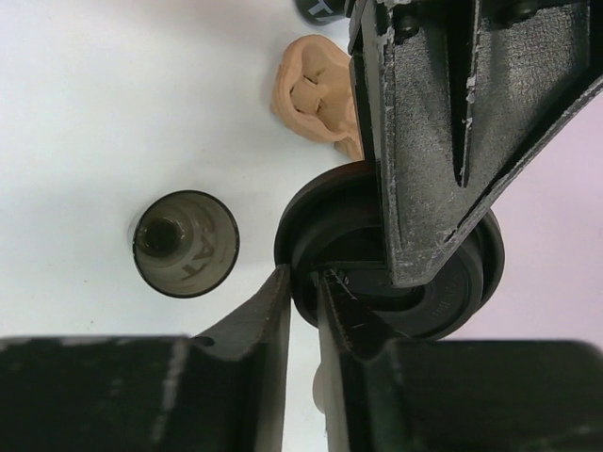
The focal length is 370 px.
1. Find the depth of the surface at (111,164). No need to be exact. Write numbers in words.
thirty-four centimetres
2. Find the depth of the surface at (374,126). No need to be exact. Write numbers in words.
eleven centimetres
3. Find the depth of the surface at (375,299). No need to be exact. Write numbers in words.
sixteen centimetres
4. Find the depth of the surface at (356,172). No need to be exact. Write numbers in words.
thirteen centimetres
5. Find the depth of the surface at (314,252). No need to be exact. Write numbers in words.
fourteen centimetres
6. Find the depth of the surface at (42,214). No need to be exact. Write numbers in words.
thirty-one centimetres
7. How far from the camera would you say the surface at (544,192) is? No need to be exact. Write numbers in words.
fifty-six centimetres
